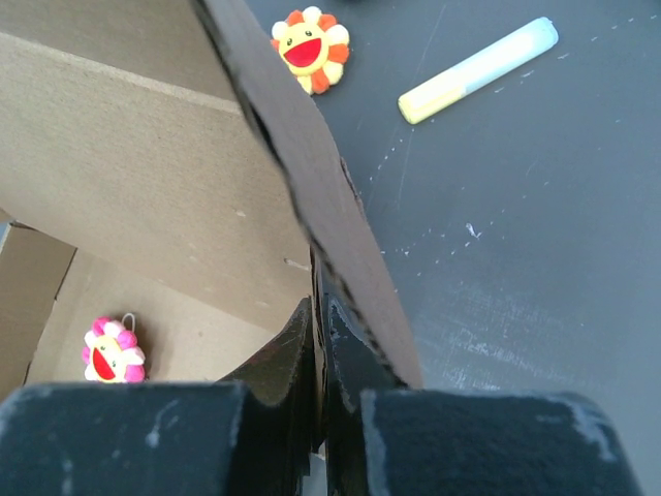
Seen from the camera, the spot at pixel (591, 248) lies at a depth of 27.8 centimetres.
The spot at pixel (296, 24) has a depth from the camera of 30.9 centimetres.
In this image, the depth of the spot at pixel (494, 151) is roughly 29.5 centimetres.
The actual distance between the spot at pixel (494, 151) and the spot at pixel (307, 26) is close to 17.0 centimetres.
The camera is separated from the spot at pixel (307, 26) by 30.7 centimetres.
